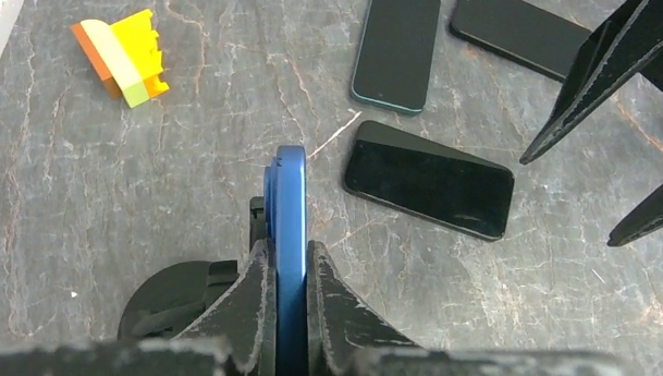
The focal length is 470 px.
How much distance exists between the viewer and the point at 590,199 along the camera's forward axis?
0.439 m

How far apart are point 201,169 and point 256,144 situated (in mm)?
52

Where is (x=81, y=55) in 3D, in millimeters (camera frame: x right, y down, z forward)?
(-231, -122, 420)

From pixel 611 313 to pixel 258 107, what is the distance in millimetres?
349

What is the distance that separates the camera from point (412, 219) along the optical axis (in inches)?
16.08

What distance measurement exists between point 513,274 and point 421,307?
0.086m

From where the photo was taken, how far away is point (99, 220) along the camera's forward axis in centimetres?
37.1

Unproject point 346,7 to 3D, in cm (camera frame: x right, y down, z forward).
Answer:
(1.5, -18.2, 47.9)

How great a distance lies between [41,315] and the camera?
340 mm

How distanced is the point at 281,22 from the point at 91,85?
18.7 centimetres

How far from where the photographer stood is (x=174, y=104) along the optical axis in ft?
1.363

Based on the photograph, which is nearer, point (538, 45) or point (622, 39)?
point (622, 39)

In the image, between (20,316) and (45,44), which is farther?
(45,44)

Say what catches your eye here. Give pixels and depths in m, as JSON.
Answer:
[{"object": "blue phone", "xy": [289, 193], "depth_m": 0.118}]

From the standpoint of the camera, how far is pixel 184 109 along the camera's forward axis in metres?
0.415

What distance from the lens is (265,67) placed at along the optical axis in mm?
441

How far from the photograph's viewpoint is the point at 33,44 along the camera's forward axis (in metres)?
0.417

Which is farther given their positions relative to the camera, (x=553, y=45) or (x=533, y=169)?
(x=553, y=45)
